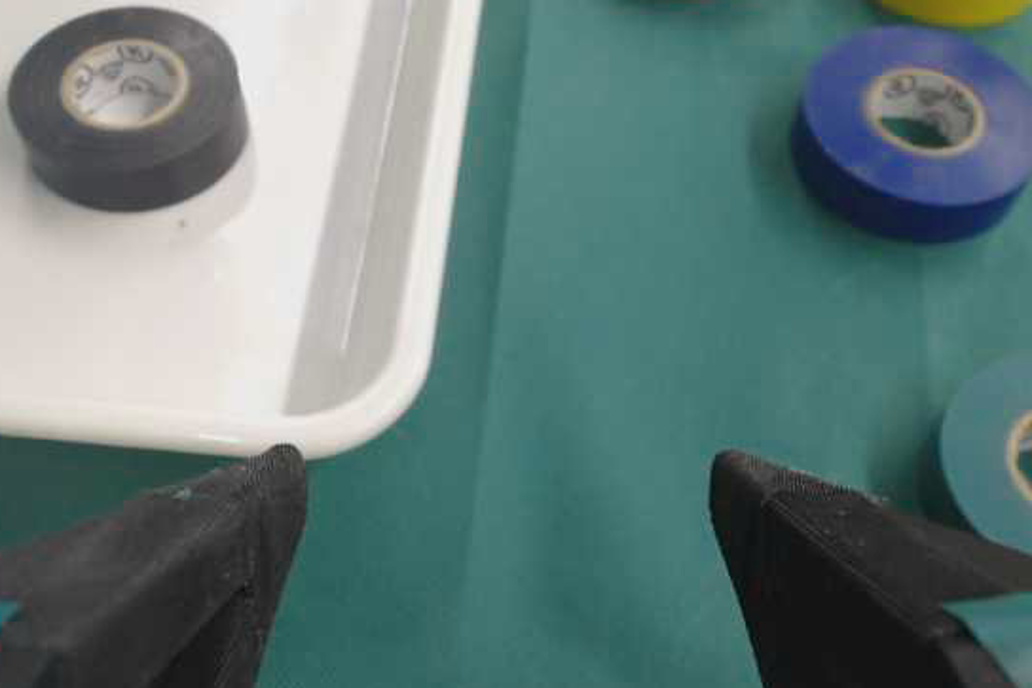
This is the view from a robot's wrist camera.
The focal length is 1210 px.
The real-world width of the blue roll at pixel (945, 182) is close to 71 mm.
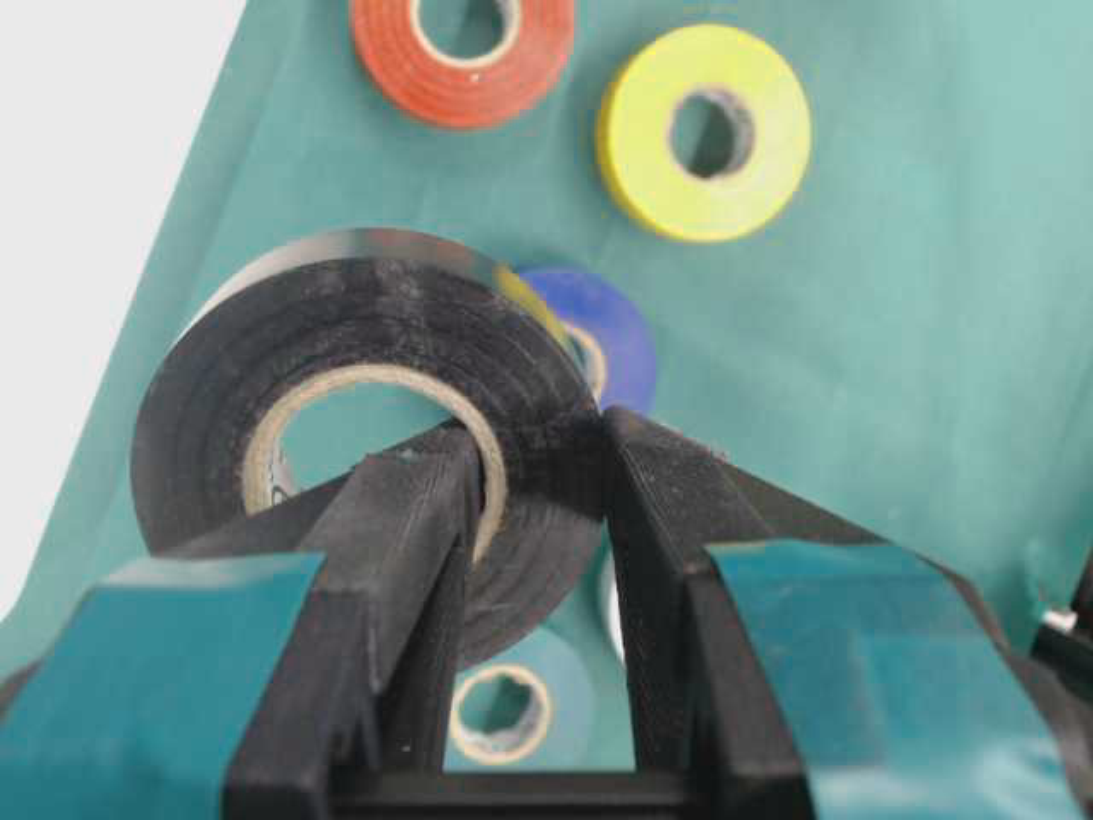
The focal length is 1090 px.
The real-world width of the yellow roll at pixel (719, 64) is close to 78 mm.
